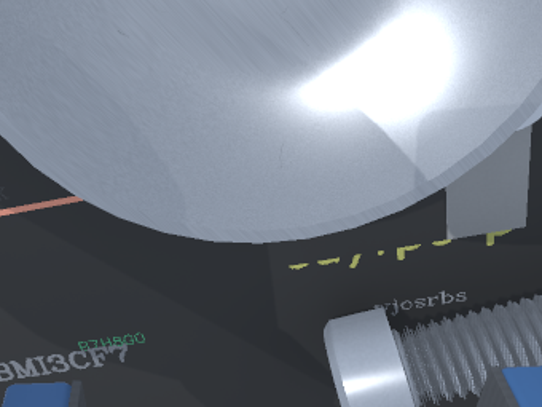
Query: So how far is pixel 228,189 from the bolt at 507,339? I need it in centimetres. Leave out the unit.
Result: 7.8
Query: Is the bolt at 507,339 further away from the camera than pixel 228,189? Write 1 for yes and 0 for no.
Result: 1
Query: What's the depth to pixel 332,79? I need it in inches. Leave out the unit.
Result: 5.2
